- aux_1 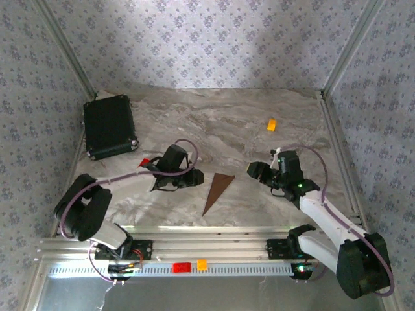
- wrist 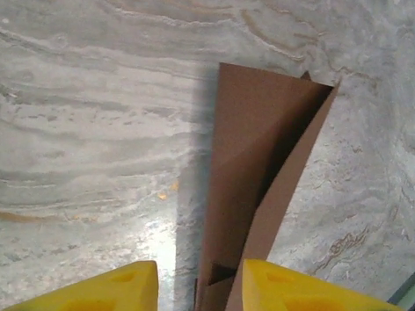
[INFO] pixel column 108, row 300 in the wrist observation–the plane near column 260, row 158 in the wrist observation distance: 11.5 cm.
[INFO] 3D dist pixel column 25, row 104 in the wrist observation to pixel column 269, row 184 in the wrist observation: 11.7 cm.
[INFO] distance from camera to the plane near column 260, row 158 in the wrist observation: 17.1 cm.
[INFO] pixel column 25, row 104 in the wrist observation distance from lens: 10.8 cm.
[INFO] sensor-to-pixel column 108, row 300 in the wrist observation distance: 7.0 cm.
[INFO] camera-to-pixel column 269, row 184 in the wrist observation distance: 17.7 cm.
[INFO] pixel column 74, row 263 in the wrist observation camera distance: 12.5 cm.
